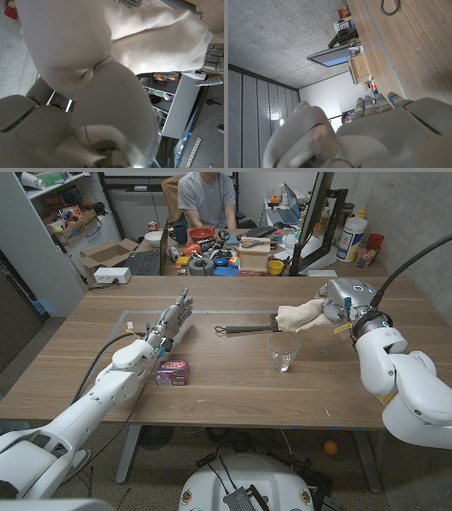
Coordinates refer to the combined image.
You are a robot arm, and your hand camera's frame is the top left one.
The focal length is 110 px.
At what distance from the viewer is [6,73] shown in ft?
2.983

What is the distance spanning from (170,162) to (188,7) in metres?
2.372

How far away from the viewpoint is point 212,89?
185.4 centimetres

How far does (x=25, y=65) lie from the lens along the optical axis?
1314 mm

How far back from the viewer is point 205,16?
38.1cm

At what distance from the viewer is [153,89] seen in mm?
2284

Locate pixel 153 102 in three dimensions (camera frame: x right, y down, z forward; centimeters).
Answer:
(85.8, 37.7, 249.3)

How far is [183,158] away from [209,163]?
319mm

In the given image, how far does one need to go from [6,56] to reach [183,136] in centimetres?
262.7

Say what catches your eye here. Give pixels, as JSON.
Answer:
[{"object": "cloth", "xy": [86, 30]}]

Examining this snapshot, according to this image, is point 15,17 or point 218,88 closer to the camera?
point 15,17

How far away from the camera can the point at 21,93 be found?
1430 millimetres

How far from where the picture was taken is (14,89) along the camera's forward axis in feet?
3.772

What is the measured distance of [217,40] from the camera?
1.586 ft

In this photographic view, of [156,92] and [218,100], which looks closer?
[218,100]

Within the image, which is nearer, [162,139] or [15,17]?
[15,17]

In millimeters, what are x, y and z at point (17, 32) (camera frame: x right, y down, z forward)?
(-910, -462, 921)

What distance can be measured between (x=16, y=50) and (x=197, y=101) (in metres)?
2.587
